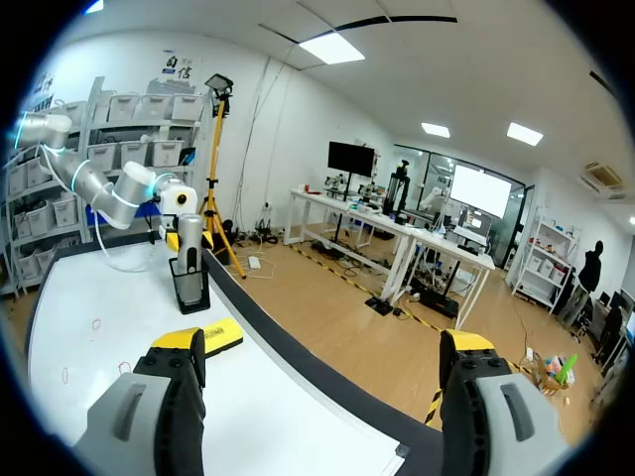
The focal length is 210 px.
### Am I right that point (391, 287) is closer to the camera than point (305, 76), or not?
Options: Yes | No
Yes

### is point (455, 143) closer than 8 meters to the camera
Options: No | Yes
Yes

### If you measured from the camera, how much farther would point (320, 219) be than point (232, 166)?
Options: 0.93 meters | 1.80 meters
1.80 meters

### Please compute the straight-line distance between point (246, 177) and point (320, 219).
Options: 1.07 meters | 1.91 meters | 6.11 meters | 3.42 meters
1.91 meters

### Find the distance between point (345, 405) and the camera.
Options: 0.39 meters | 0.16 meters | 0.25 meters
0.25 meters

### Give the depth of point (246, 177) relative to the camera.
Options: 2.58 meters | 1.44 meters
2.58 meters

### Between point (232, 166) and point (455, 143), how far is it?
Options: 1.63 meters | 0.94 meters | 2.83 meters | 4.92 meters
4.92 meters

